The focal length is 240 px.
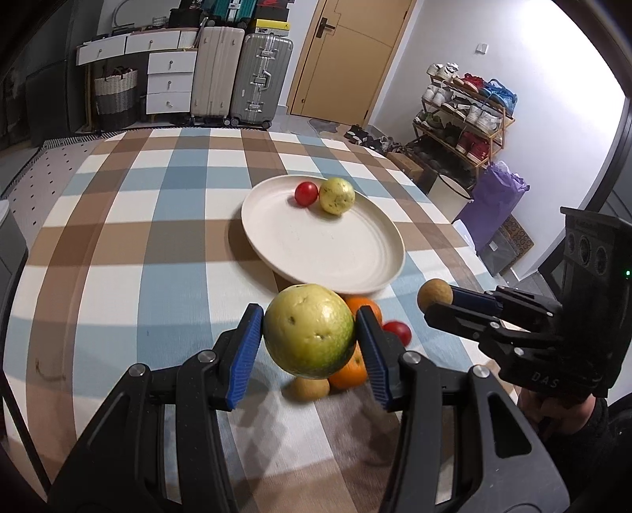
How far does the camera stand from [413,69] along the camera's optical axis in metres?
1.726

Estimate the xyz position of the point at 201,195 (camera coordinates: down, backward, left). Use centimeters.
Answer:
(-6.6, -28.7, 13.9)

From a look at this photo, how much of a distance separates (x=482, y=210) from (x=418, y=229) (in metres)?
1.126

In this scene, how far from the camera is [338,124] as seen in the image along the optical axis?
91.33 inches

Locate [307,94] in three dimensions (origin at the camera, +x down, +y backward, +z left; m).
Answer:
(-1.468, -2.019, 0.017)

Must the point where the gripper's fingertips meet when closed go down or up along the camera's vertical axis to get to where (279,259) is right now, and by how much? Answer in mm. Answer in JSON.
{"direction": "up", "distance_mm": 23}

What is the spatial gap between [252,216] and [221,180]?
0.340ft

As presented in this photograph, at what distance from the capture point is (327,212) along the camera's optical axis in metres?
0.327

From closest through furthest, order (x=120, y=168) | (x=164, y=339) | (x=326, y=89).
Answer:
1. (x=164, y=339)
2. (x=120, y=168)
3. (x=326, y=89)

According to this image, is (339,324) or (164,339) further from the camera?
(164,339)

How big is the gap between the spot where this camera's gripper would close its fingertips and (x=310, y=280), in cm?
10.7

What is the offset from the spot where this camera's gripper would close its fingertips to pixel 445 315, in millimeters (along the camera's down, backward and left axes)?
(11, -9, -91)

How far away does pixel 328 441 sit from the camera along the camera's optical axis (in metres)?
0.137

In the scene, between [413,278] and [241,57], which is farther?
[241,57]

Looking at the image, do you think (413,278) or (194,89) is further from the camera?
(194,89)

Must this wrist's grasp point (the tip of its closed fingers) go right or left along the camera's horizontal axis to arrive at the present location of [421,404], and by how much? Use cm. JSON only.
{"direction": "right", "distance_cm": 3.3}

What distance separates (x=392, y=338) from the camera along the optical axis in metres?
0.092

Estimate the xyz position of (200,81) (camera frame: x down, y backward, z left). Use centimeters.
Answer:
(-113.1, -125.6, 74.4)

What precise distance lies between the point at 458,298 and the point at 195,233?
0.848ft

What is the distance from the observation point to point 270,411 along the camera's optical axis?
14.5 cm

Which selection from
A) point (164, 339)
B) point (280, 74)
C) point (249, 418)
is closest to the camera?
point (249, 418)

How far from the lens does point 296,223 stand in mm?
294

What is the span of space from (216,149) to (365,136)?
188.9cm

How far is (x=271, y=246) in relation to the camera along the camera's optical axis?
25.5 cm

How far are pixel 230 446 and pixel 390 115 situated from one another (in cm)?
267.8

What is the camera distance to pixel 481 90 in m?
0.960

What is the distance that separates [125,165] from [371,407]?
1.466ft
